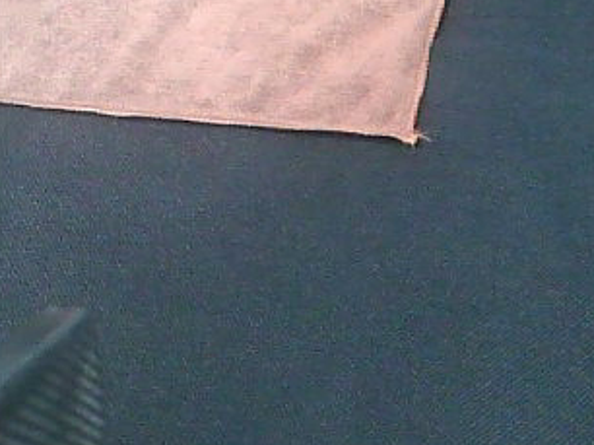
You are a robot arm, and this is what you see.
Of the two, the point at (567, 74) and the point at (420, 339), which is closest to the camera?
point at (420, 339)

What's the camera depth reading for the point at (525, 158) in inches? Number only.
16.9

How far into the scene is the point at (115, 177), counting from the camera in inches? Number only.
17.8

Tell me how far into the scene the point at (65, 224) sits, measured from the camera. [inches] Number only.
17.3

How far is the point at (53, 55) from me, looking through this camera in inches? Number only.
19.7

What distance separates the point at (453, 103) from the camera in inches? Number only.
17.8

